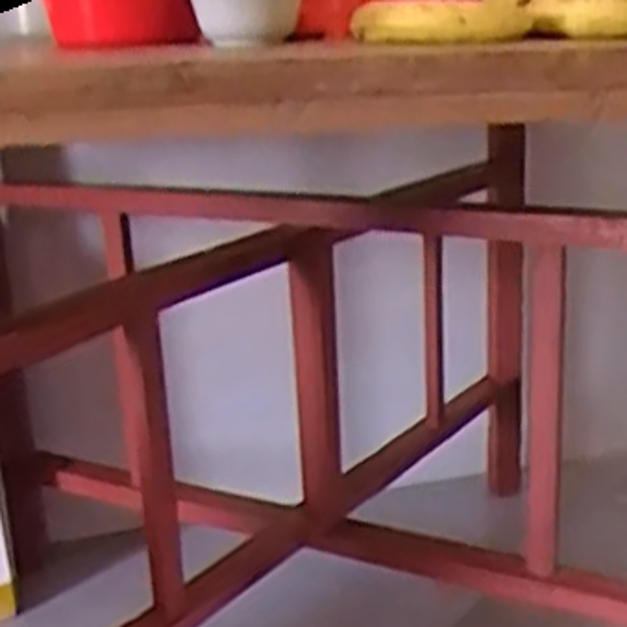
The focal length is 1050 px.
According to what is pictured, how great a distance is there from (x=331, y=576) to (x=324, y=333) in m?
0.360

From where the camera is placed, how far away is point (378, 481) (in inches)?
59.60

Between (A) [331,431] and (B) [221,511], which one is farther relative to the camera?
(B) [221,511]

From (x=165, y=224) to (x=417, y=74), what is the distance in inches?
33.34

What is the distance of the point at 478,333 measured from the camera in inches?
69.28

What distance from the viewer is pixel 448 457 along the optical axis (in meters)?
1.934

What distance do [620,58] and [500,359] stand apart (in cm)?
107.1

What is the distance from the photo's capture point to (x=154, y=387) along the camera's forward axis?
1123 millimetres

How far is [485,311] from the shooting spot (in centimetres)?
174.3

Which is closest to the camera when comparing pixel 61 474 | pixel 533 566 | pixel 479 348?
pixel 533 566

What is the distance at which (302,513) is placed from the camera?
1.406m

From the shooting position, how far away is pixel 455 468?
1.951 metres

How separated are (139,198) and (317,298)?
408 millimetres

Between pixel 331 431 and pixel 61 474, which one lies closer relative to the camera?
pixel 331 431

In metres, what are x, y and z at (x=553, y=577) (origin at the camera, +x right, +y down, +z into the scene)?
(0.297, 0.326, 1.282)

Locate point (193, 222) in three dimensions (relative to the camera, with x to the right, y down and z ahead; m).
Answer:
(-0.180, -0.136, 1.593)

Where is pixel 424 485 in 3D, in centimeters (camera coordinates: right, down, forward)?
(20.7, 32.0, 194.7)

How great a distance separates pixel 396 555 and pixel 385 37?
788mm

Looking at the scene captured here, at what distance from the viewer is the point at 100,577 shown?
67.31 inches

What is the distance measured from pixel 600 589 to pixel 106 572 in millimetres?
821

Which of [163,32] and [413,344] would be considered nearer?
[163,32]

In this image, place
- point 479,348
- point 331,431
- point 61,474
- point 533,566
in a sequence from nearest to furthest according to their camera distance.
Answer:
point 533,566
point 331,431
point 61,474
point 479,348

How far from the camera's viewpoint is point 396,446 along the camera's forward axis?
167.1cm
